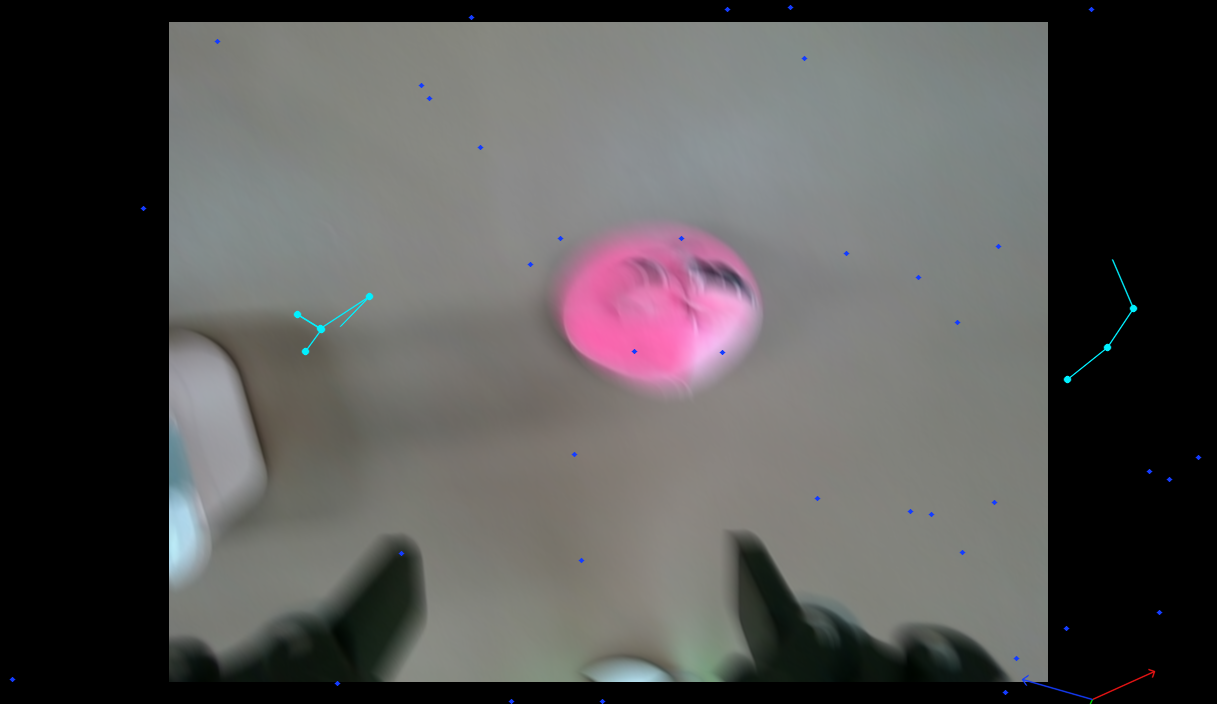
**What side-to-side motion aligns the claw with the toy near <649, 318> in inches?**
right: 1.7 inches

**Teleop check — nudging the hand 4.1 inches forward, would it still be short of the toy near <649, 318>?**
yes

